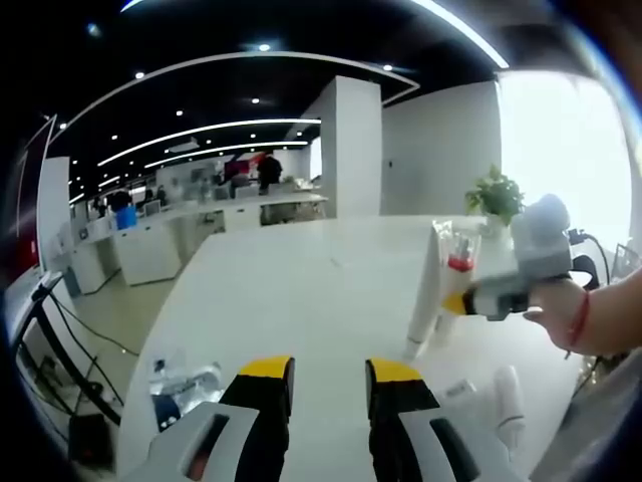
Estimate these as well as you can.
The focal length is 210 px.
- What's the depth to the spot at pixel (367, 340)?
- The range from the camera to the spot at pixel (367, 340) is 29 centimeters.
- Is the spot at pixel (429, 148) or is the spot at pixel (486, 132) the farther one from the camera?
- Between the spot at pixel (429, 148) and the spot at pixel (486, 132), the object deeper in the scene is the spot at pixel (429, 148).
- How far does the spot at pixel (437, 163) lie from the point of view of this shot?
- The spot at pixel (437, 163) sits 221 centimeters from the camera.
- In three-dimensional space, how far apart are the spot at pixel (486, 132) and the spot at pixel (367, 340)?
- A string stretched from the spot at pixel (486, 132) to the spot at pixel (367, 340) would measure 243 centimeters.
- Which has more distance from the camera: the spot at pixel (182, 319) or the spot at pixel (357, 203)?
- Of the spot at pixel (357, 203) and the spot at pixel (182, 319), the camera is farther from the spot at pixel (357, 203).
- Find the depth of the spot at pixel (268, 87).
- The image puts the spot at pixel (268, 87) at a depth of 248 centimeters.
